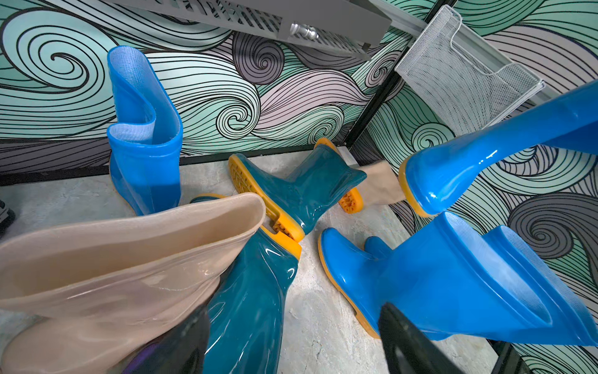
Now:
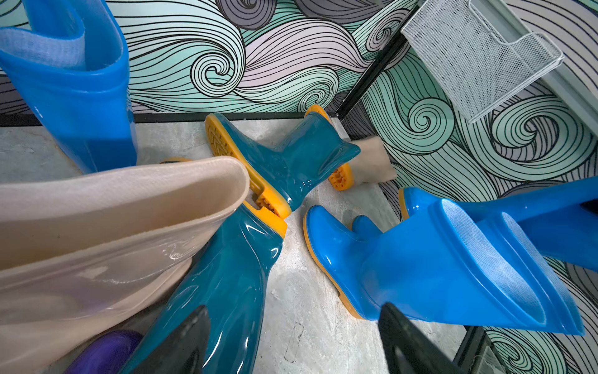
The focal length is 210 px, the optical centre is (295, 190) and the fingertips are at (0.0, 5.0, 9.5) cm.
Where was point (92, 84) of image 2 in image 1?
[160, 151]
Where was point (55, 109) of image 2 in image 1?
[134, 168]
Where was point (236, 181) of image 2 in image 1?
[256, 210]
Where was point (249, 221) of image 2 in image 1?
[267, 245]
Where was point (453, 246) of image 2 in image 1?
[460, 252]
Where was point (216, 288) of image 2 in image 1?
[240, 304]
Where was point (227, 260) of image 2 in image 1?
[249, 280]
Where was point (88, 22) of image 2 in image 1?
[157, 110]
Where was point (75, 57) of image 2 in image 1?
[148, 133]
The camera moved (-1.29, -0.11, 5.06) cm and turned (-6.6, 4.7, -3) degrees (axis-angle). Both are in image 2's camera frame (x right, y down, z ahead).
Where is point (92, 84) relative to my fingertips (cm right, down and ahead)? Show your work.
Same point in image 1: (160, 151)
Lens distortion: small
Without the rotation = (160, 151) rotated by (6.6, -4.7, 3) degrees = (132, 114)
Disparity in x = 132 - 92 = 40 px
Pixels from centre = 132 - 295 = -163 px
Depth = (focal length * move right - pixels from centre * move ahead) / disparity = (210 * (-1.29) - (-163) * 5.06) / 40 = (-270.9 - (-824.78)) / 40 = 553.88 / 40 = 13.8 cm
Right of the camera ≈ -13.3 cm
Down from the camera ≈ -6.6 cm
From the fingertips = (right, down, depth) - fingertips = (-13.3, -6.6, 13.8) - (0.0, 5.0, 9.5) = (-13.3, -11.6, 4.3) cm
Between the fingers? no
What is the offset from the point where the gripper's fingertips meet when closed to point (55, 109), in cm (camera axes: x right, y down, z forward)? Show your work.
Same point in image 1: (134, 168)
Lens distortion: small
Without the rotation = (134, 168) rotated by (6.6, -4.7, 3) degrees = (103, 131)
Disparity in x = 103 - 55 = 48 px
Pixels from centre = 103 - 295 = -192 px
Depth = (focal length * move right - pixels from centre * move ahead) / disparity = (210 * (-1.29) - (-192) * 5.06) / 48 = (-270.9 - (-971.52)) / 48 = 700.62 / 48 = 14.6 cm
Right of the camera ≈ -16.7 cm
Down from the camera ≈ -5.3 cm
From the fingertips = (right, down, depth) - fingertips = (-16.7, -5.3, 14.6) - (0.0, 5.0, 9.5) = (-16.7, -10.3, 5.1) cm
Between the fingers? no
